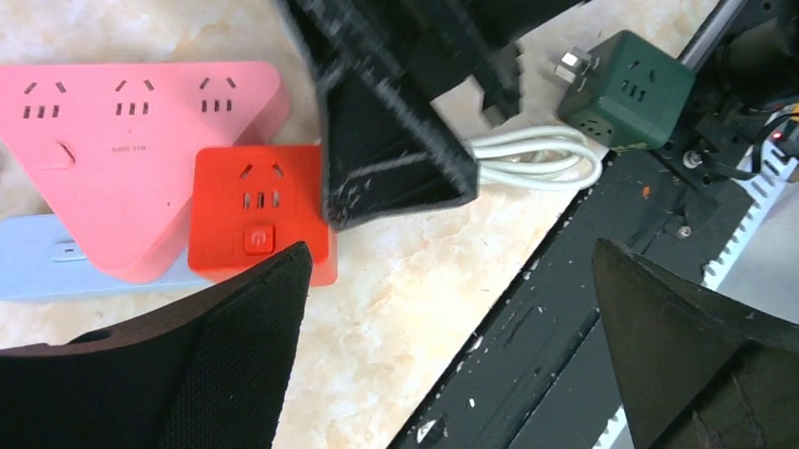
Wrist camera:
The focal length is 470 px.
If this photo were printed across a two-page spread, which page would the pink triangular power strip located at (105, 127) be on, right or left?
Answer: left
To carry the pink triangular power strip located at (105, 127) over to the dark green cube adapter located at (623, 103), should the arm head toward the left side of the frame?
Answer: no
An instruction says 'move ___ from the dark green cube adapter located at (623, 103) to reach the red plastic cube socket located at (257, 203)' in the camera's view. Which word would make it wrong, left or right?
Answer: right
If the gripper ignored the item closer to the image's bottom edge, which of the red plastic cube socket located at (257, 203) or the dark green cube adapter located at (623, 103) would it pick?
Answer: the dark green cube adapter
